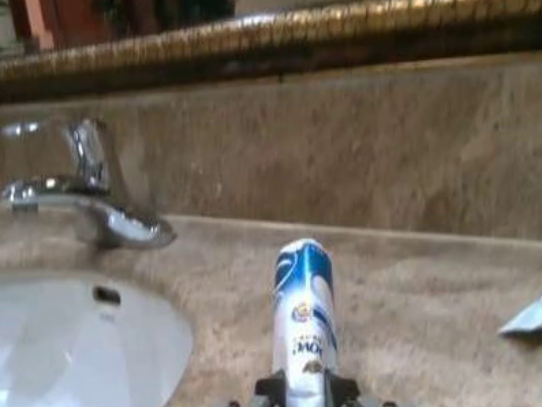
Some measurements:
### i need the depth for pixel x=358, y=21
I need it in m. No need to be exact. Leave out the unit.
0.43

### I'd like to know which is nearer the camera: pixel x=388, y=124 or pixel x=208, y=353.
pixel x=208, y=353

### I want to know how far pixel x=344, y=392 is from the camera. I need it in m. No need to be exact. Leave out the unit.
0.19

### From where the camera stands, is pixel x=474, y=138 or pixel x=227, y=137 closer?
pixel x=474, y=138

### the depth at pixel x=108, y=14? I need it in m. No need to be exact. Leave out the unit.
1.48

